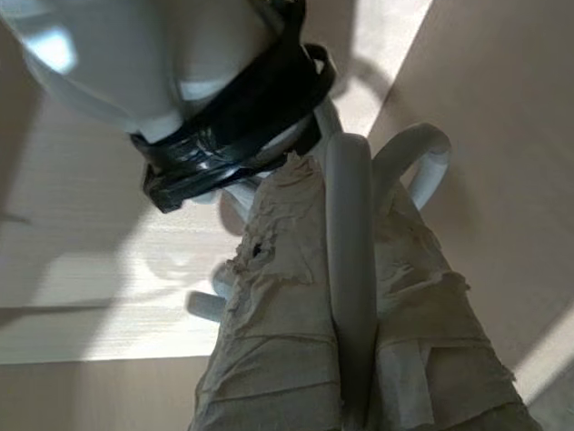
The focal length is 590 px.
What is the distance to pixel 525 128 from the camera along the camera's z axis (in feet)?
0.559

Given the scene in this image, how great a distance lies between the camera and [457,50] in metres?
0.199

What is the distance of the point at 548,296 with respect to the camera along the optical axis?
16.0cm

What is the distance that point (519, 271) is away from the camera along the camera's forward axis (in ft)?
0.558

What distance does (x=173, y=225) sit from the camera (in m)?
0.262

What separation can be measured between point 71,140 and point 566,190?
16.4 centimetres

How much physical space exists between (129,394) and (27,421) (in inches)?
1.94

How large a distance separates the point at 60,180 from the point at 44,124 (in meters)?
0.029

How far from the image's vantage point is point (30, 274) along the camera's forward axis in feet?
0.833

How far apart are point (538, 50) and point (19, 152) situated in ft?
0.570

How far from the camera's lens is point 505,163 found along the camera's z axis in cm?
17.7

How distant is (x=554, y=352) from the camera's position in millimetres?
164

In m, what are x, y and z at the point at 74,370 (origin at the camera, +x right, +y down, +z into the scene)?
(-0.110, 0.080, 0.304)

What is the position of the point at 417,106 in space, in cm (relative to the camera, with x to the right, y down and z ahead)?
(4.8, -4.0, 21.8)

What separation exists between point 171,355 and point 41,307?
0.267ft

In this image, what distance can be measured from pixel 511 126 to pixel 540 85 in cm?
1.5

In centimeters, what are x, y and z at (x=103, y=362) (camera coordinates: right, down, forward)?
(-9.8, 7.8, 31.2)

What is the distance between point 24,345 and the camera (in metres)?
0.287
